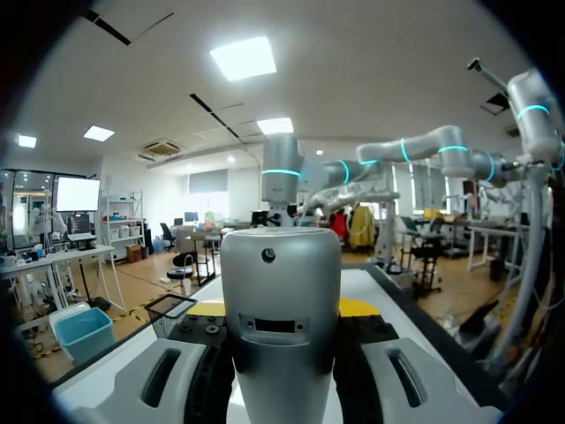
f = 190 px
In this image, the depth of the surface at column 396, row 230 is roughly 2.35 metres.
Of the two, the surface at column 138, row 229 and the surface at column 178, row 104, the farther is the surface at column 138, row 229.
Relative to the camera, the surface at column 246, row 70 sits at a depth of 1.55 metres.
